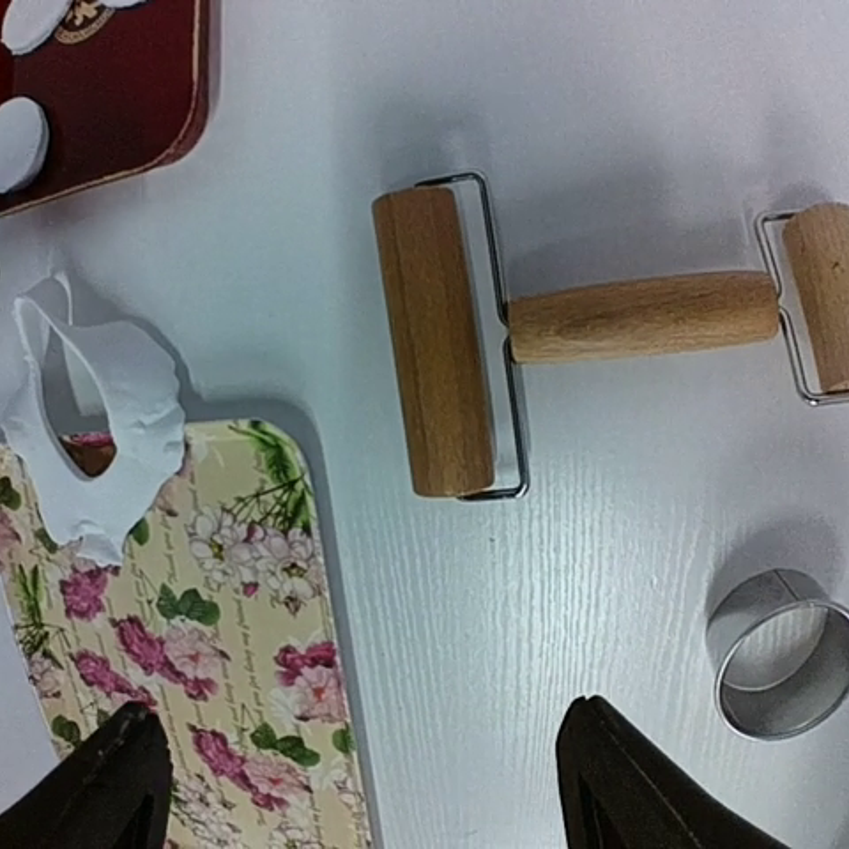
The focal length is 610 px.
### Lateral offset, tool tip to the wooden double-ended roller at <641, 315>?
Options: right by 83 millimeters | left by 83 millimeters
right by 83 millimeters

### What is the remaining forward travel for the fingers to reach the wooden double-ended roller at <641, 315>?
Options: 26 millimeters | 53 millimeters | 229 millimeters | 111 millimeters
111 millimeters

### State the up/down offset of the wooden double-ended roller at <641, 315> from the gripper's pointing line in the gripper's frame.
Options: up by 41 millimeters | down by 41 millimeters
up by 41 millimeters

